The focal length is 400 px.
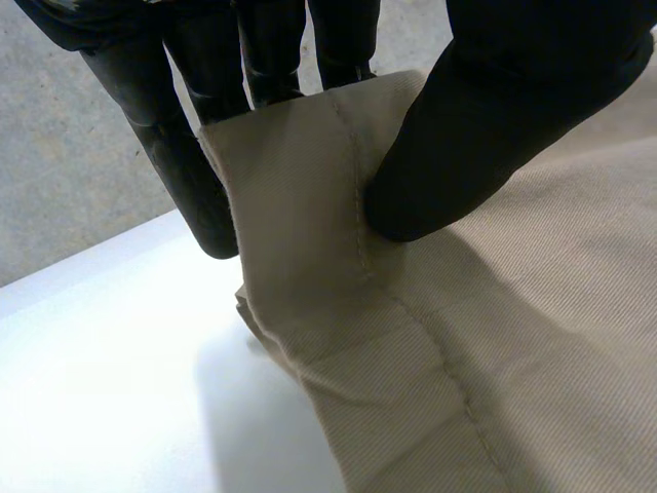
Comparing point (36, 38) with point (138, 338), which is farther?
point (36, 38)

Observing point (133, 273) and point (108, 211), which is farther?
point (108, 211)

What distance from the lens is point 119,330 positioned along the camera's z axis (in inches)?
14.60

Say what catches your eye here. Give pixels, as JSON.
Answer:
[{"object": "shorts", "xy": [307, 204]}]

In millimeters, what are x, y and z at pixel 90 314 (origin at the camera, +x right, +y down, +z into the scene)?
(-249, 68, 418)

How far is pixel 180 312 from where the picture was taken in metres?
0.360

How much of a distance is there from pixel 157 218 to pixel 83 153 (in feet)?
0.443

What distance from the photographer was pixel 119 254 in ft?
1.801

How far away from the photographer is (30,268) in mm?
595

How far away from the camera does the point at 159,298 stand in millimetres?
397

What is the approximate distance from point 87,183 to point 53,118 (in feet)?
0.312

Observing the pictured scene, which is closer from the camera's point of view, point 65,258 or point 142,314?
point 142,314

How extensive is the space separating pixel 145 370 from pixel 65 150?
425 millimetres

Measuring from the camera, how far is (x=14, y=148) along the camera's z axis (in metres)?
0.546

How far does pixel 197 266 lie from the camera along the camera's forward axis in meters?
0.430

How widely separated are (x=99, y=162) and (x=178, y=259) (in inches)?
9.76

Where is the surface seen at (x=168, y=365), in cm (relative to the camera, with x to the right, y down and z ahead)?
(-12.0, 8.6, 30.0)

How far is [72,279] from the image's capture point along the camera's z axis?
0.524 m
